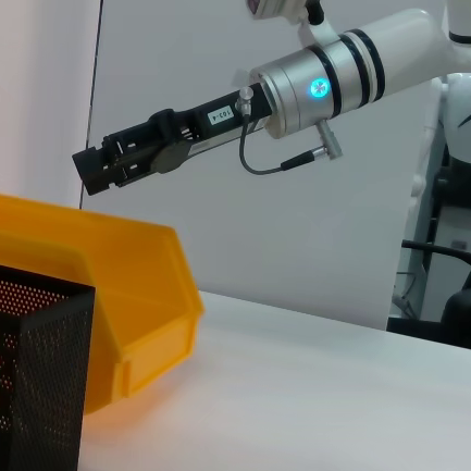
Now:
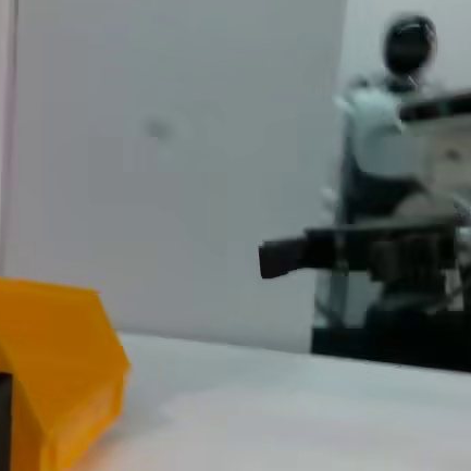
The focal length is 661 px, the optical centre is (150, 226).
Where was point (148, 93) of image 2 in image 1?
[245, 47]
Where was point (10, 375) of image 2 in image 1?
[93, 289]
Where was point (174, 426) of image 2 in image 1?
[242, 376]
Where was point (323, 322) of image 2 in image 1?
[399, 314]
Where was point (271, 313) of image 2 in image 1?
[349, 284]
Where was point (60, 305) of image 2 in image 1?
[141, 241]
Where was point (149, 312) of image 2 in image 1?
[223, 271]
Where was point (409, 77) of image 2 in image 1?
out of view
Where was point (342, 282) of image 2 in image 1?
[421, 276]
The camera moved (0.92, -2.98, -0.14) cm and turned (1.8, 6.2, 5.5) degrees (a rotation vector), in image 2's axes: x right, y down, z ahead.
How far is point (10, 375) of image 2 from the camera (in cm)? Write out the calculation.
Match in image 1: (93, 289)
Lens distortion: small
Without the rotation = (93, 289) rotated by (-1.8, -6.2, -5.5) degrees = (27, 320)
Parallax in y = 320 − 375 = -55 px
Pixels from centre = 320 − 226 = 94 px
Depth = (focal length × move down − pixels from centre × move ahead) / parallax = (661 × (-2.98) − 94 × (-0.14)) / (-55) = (-1969.78 − (-13.16)) / (-55) = -1956.62 / (-55) = 35.6 cm
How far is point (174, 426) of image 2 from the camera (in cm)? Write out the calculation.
Match in image 1: (242, 376)
Lens distortion: small
Without the rotation = (242, 376) rotated by (-1.8, -6.2, -5.5) degrees = (185, 390)
Parallax in y = 390 − 426 = -36 px
Pixels from centre = 390 − 226 = 164 px
Depth = (focal length × move down − pixels from centre × move ahead) / parallax = (661 × (-2.98) − 164 × (-0.14)) / (-36) = (-1969.78 − (-22.96)) / (-36) = -1946.82 / (-36) = 54.1 cm
